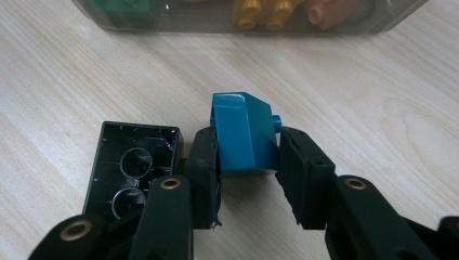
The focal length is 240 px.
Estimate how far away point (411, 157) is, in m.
0.13
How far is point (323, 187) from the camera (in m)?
0.07
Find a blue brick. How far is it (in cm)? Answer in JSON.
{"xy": [244, 132], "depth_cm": 8.4}
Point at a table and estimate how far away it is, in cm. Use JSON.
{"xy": [391, 108], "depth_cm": 13.7}
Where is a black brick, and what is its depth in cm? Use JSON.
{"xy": [133, 167], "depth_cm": 9.6}
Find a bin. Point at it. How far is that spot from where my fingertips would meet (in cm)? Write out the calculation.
Where the fingertips would meet: at (247, 143), depth ≈ 11.2 cm
Bin: at (227, 22), depth ≈ 13.3 cm
Ahead = object depth - fingertip depth = 13.3 - 11.2 = 2.1 cm
Right of the fingertips ≈ -1.0 cm
Down from the fingertips ≈ -6.7 cm
Total distance = √(ahead² + right² + down²) = √(2.1² + (-1.0)² + (-6.7)²) = 7.1 cm
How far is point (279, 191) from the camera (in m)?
0.12
